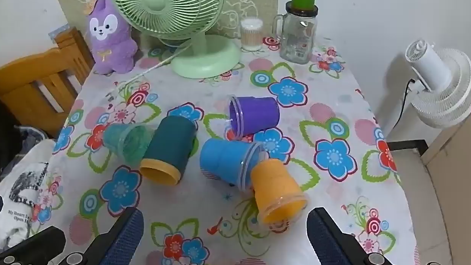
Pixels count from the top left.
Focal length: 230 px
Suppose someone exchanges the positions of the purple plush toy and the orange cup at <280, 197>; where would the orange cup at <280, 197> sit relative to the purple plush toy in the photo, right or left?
left
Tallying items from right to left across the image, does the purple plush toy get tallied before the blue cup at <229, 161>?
no
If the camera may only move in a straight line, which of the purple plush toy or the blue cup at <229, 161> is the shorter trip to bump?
the blue cup
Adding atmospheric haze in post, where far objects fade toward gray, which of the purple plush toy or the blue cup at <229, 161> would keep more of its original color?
the blue cup
